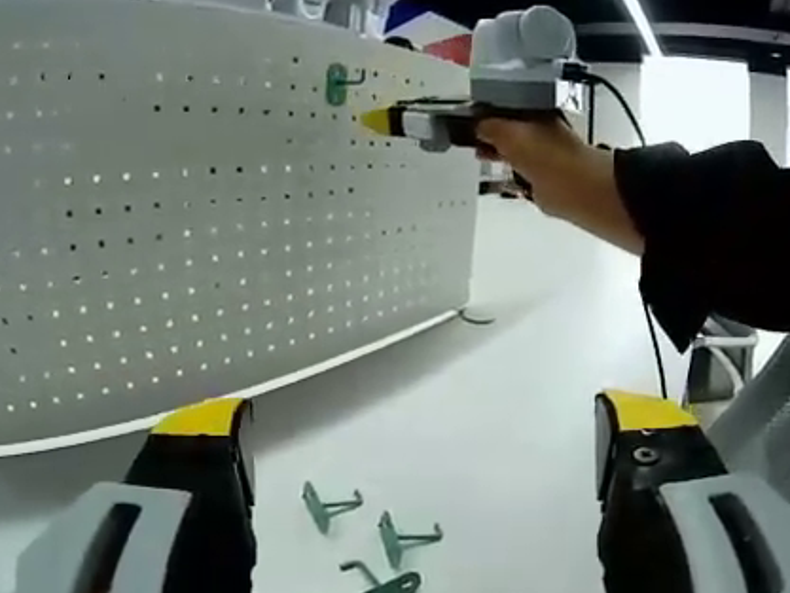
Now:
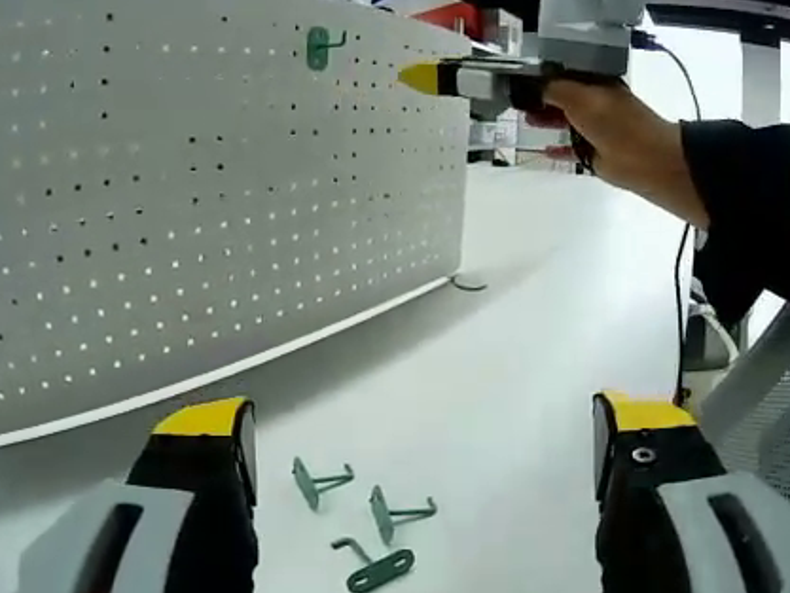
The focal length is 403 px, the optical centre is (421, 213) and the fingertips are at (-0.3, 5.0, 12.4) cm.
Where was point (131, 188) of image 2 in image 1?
[151, 214]
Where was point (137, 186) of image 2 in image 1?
[156, 213]
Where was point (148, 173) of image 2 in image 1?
[168, 200]
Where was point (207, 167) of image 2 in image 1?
[226, 198]
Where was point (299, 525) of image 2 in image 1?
[309, 547]
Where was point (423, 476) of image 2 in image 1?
[430, 504]
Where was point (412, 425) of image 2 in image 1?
[420, 454]
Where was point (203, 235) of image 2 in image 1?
[220, 264]
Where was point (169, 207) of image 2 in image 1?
[187, 234]
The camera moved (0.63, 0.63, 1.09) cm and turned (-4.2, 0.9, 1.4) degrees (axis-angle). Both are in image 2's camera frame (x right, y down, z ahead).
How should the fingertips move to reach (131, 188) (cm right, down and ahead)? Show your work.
Match in image 1: (151, 214)
Lens distortion: too large to triangulate
Depth ≈ 25.6 cm
Right of the camera ≈ -22.7 cm
Down from the camera ≈ -1.9 cm
Offset = (right, down, depth) - fingertips = (-22.7, -1.9, 25.6) - (-0.3, 5.0, 12.4) = (-22.4, -6.9, 13.2) cm
If I closed now, would that point be between the fingertips? no
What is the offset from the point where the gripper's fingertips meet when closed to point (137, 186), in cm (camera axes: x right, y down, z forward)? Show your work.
Match in image 1: (156, 213)
Lens distortion: too large to triangulate
Depth ≈ 25.9 cm
Right of the camera ≈ -22.3 cm
Down from the camera ≈ -2.1 cm
Offset = (right, down, depth) - fingertips = (-22.3, -2.1, 25.9) - (-0.3, 5.0, 12.4) = (-22.0, -7.1, 13.5) cm
If I closed now, would that point be between the fingertips? no
